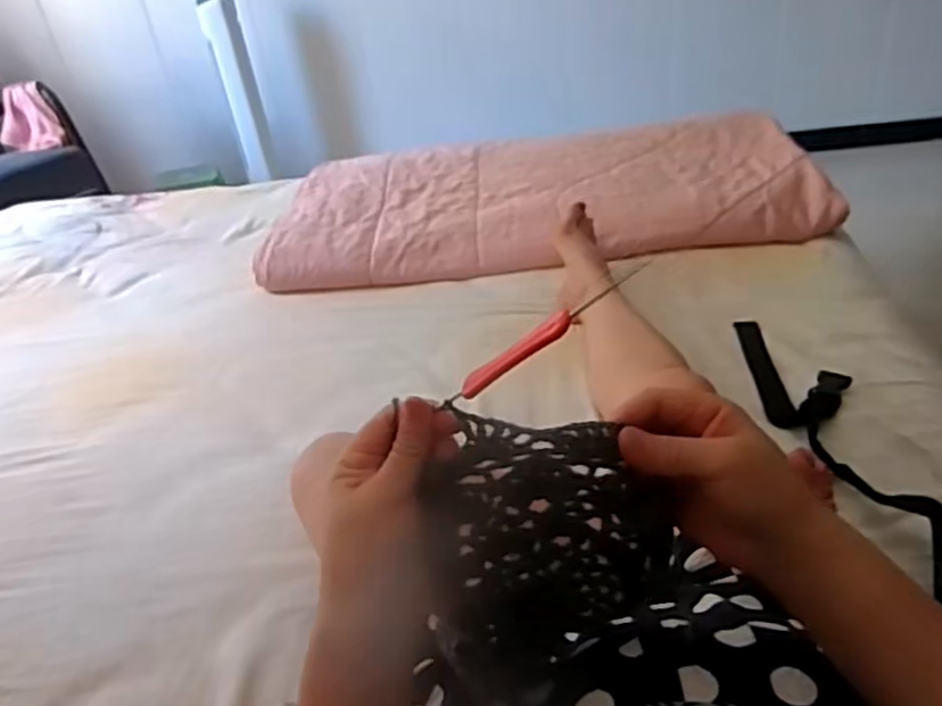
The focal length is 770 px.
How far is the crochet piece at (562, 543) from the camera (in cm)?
39.3
